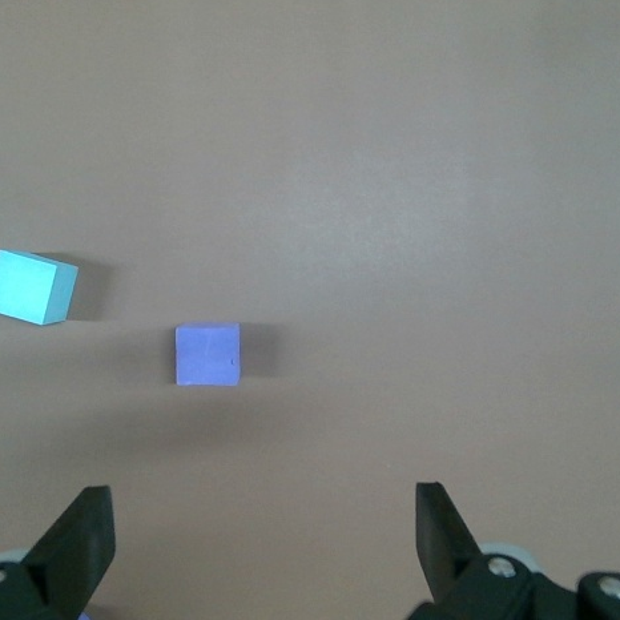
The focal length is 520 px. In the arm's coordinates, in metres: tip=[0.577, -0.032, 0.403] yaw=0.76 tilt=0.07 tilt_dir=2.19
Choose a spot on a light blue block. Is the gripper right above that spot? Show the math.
Light blue block: pixel (32, 286)
Spot straight below the gripper: (283, 340)
Offset right in the image ≈ -0.244 m
Offset up in the image ≈ 0.064 m
Image right, in the arm's axes = (cos(yaw), sin(yaw)) = (cos(0.76), sin(0.76)) = (0.725, 0.689)
Image up, in the arm's axes = (-sin(yaw), cos(yaw)) = (-0.689, 0.725)
Move = offset right · image right + offset up · image up = -0.244 · (0.725, 0.689) + 0.064 · (-0.689, 0.725) = (-0.221, -0.122) m
Target = tip + move = (0.577, -0.032) + (-0.221, -0.122) = (0.356, -0.154) m
Length of the move = √((-0.221)² + (-0.122)²) = 0.252 m
Lined up (within 0.02 m)? 0.252 ≥ 0.02, so no
